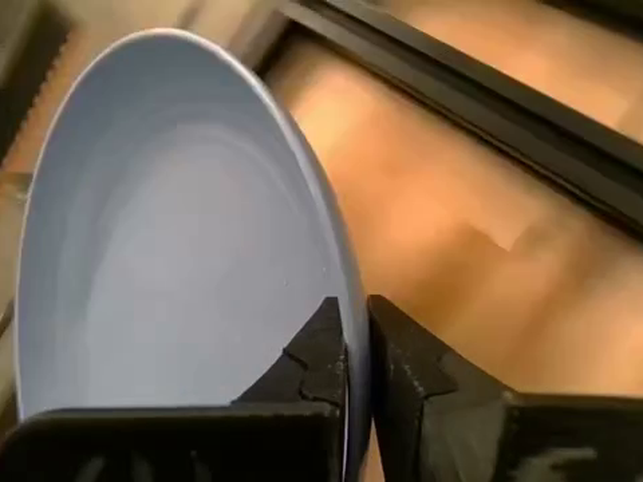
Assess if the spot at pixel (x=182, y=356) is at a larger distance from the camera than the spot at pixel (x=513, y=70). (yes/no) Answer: no
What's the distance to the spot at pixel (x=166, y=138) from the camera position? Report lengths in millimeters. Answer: 152
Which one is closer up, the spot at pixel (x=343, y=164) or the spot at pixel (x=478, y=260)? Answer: spot at pixel (x=478, y=260)
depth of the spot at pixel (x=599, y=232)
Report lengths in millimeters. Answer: 150
